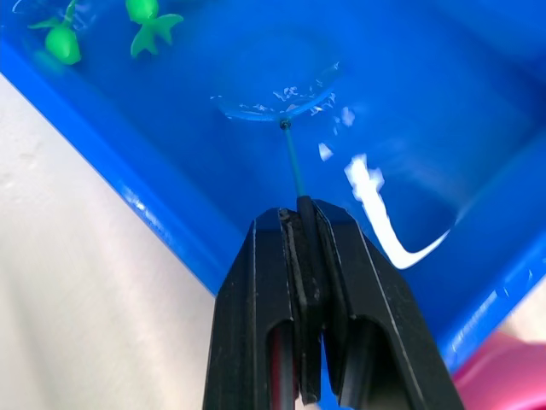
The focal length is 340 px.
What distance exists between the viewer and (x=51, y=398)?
18.6 cm

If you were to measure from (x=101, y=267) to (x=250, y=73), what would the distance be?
13.7cm

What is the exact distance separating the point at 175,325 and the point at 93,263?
0.200 feet

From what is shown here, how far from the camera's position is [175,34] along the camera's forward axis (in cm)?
18.4

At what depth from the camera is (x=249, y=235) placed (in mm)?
72

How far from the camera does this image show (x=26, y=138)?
0.666 ft

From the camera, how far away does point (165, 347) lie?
0.587ft

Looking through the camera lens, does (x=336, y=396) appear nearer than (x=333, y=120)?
Yes

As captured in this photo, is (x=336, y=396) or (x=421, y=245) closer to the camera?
(x=336, y=396)

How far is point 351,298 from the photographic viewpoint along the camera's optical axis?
5.7 centimetres

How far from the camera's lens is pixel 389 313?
5.6 cm

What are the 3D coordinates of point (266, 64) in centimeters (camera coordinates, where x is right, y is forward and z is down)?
(-0.3, 17.1, -7.1)

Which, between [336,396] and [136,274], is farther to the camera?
[136,274]

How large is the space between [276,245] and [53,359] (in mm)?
192

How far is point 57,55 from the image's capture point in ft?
0.60

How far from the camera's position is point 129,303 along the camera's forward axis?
185 mm

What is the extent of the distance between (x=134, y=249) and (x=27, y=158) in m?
0.09

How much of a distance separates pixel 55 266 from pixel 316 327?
0.19 metres

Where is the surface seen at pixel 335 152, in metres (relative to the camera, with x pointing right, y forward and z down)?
(0.030, 0.162, -0.024)

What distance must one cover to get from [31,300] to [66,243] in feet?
0.13

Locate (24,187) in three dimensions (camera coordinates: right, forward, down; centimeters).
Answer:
(-15.4, 20.4, -0.9)
